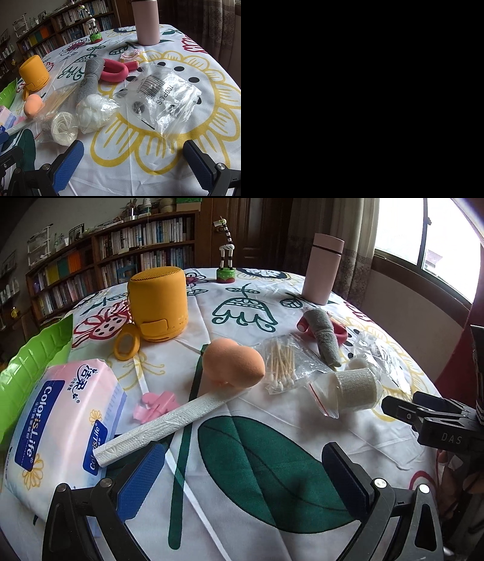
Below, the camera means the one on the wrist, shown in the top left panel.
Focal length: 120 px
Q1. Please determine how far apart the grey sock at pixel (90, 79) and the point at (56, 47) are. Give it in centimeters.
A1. 171.9 centimeters

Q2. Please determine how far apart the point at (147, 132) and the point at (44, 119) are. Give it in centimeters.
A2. 12.7 centimeters

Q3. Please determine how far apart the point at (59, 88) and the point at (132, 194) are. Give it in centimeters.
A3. 23.0 centimeters

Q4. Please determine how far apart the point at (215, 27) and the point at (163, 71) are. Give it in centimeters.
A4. 111.5 centimeters

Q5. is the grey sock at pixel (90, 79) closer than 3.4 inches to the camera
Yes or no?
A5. no

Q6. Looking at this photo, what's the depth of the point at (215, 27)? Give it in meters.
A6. 0.692 meters

